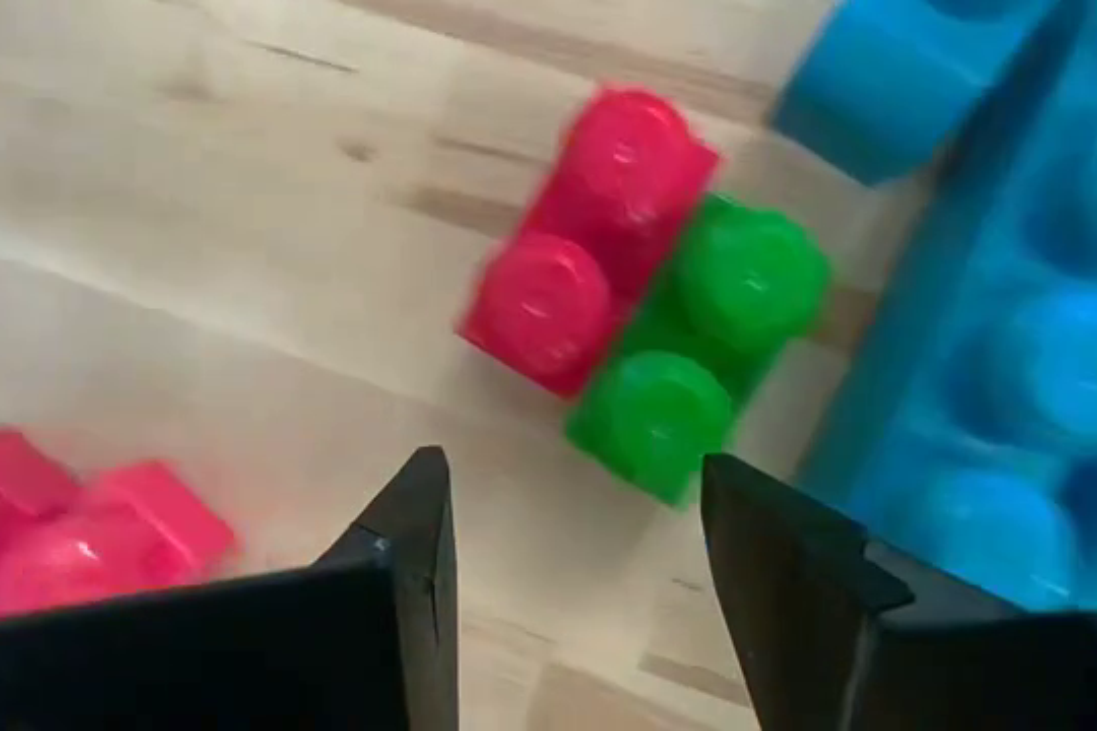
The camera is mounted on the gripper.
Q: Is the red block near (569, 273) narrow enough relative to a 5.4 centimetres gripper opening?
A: yes
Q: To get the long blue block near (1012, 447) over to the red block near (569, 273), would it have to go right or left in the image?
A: left
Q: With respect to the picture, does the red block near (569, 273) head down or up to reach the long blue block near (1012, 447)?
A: down
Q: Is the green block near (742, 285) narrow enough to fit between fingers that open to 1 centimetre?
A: no
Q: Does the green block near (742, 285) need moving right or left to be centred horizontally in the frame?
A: left
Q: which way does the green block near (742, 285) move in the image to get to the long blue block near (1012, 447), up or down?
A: down
